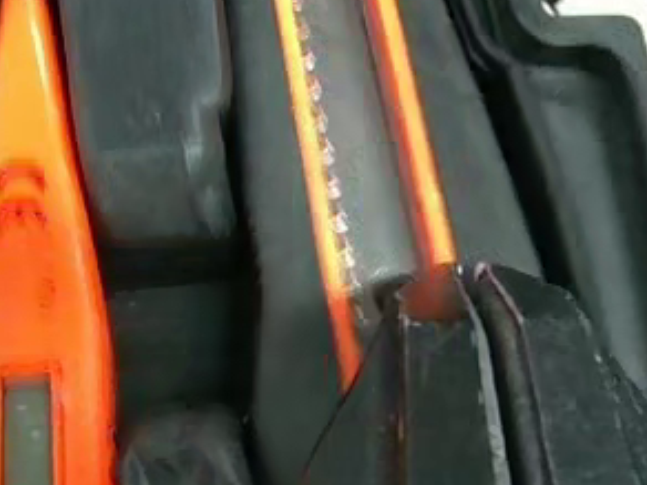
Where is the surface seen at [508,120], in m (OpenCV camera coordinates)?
(0.025, -0.016, 0.115)

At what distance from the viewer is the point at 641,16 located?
0.459 ft

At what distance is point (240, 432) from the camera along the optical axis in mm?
99

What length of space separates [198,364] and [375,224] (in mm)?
28

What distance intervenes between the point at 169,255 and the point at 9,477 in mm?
31

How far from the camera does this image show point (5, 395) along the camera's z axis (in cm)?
9.3

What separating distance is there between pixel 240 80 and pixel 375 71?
0.02m

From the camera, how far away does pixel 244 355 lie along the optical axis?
108 mm

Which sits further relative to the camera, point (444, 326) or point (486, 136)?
point (486, 136)

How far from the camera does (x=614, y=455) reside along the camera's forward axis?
63 millimetres

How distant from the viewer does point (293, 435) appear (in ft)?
0.32

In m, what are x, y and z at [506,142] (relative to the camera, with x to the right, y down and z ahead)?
(0.025, -0.013, 0.116)

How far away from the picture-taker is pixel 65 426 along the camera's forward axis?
0.09m

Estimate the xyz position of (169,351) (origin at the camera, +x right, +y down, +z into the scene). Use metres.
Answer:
(-0.019, 0.013, 0.109)

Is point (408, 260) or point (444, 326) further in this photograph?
point (408, 260)

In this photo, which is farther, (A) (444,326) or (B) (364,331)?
(B) (364,331)

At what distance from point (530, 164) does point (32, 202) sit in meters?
0.06

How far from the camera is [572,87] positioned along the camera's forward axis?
0.368 feet

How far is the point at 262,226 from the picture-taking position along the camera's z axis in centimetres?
10.7
